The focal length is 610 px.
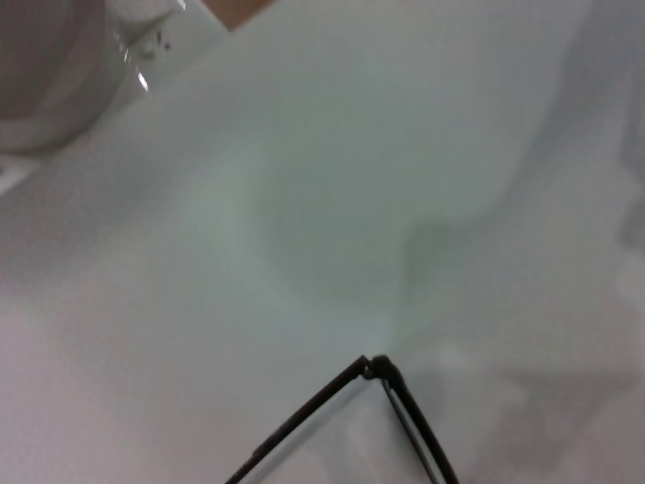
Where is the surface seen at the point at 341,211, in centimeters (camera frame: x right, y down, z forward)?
(0.5, -1.5, 28.2)

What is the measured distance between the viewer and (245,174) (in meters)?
0.286

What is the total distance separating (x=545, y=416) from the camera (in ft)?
0.875

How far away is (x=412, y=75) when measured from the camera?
29.5 cm

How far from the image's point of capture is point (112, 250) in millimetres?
276

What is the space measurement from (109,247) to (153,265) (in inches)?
0.86

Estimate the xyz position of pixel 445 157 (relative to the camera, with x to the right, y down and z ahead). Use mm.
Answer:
(55, -40, 288)

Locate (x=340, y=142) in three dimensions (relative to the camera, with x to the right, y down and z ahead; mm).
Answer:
(5, -48, 289)

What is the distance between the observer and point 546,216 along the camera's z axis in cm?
28.2

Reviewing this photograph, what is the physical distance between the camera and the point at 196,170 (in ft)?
0.939

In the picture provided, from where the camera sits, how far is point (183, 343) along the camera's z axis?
27.0cm

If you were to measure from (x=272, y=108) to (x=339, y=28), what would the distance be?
0.169 feet

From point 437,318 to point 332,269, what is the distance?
5.2cm

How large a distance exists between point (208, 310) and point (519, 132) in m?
0.167

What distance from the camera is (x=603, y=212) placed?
28.1 cm

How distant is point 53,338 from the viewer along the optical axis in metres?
0.268

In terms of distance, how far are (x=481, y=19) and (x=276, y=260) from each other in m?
0.155

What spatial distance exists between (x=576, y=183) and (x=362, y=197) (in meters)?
0.100
